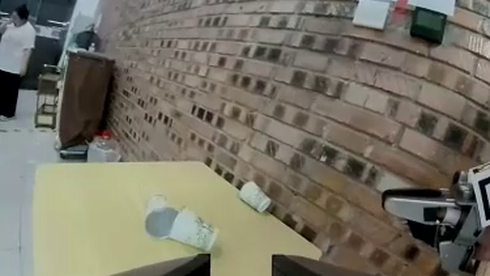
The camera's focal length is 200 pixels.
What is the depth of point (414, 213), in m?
0.210
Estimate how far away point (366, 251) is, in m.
0.456
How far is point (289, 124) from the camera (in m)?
0.599
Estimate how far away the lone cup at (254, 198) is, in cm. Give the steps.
True size ≈ 11.4 cm
Edges: (242, 186), (267, 211)
Apparent size = √((267 - 242)² + (211 - 186)²) = 35 px
Depth = focal length × true size / apparent size = 200 × 11.4 / 35 = 65.1 cm
